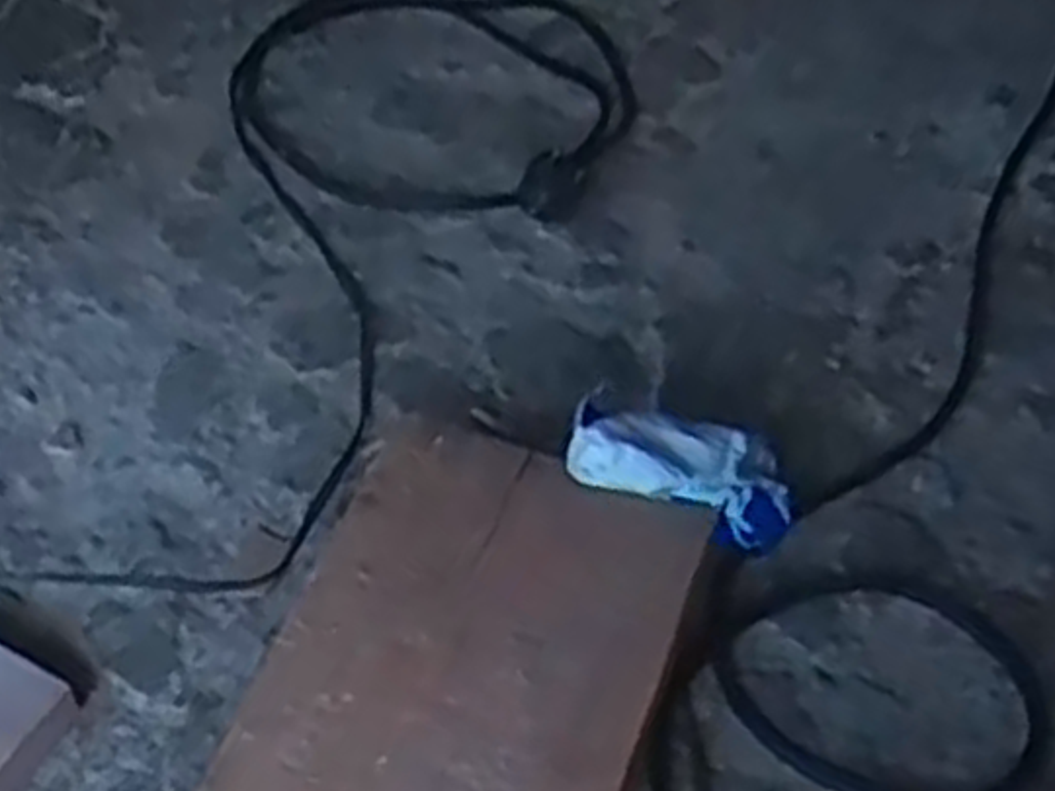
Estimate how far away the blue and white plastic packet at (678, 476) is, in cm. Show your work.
Endpoints: (572, 421), (793, 512)
True size ~ 10.3 cm
Size in pixels = sqrt((793 - 572)**2 + (512 - 421)**2) = 239 px
Focal length ~ 1460 px
Distance = focal length * true size / size in pixels = 1460 * 10.3 / 239 = 62.9 cm
